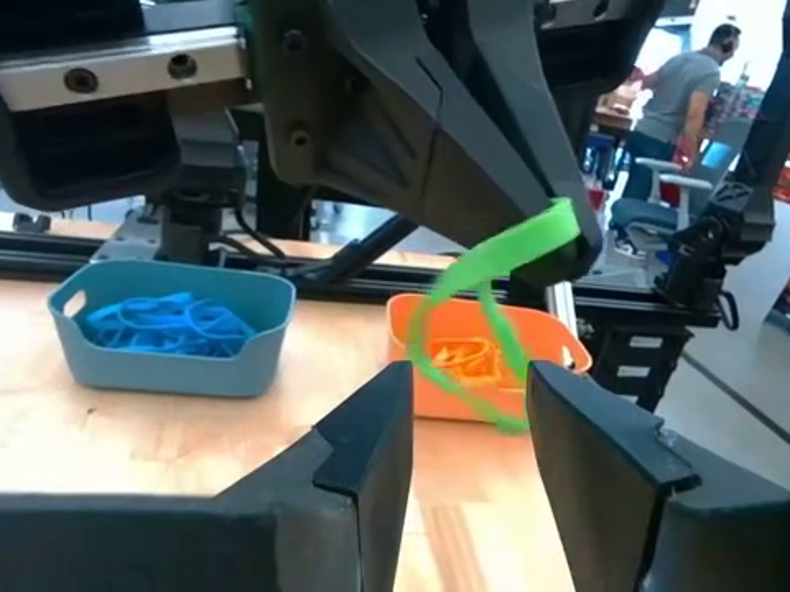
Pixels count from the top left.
How wide does the blue basket at [259, 295] measure (centimetres)? Round it. Spell it out.
Answer: fourteen centimetres
How far is the blue basket at [259, 295] from me, looking through this camera (centimetres)? Round it. Spell it out.
Answer: forty-three centimetres
I want to know how far the orange basket at [463, 351] is from the camera. [centimetres] Round it. Spell it out.
Answer: forty-two centimetres
